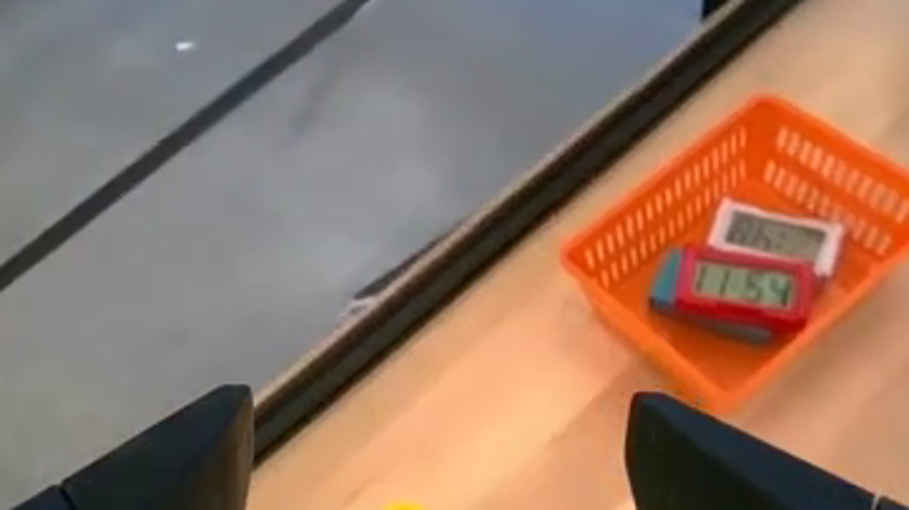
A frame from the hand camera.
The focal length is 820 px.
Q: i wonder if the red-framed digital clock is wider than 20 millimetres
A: yes
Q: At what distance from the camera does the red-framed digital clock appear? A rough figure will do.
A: 404 millimetres
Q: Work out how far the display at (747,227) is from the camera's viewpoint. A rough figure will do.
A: 438 millimetres
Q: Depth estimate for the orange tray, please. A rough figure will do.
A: 448 millimetres
